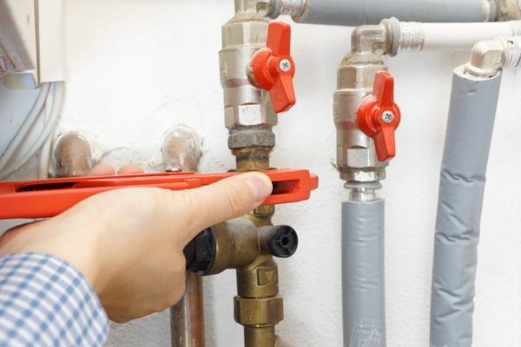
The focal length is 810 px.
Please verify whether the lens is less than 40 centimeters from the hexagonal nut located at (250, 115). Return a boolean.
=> false
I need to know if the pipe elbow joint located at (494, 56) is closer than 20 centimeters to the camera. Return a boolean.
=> false
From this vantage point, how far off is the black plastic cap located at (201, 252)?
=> The depth is 52.3 centimeters.
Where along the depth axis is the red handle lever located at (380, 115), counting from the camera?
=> 55.2 centimeters or so.
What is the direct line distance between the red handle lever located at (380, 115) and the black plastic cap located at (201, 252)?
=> Best guess: 15.4 centimeters.
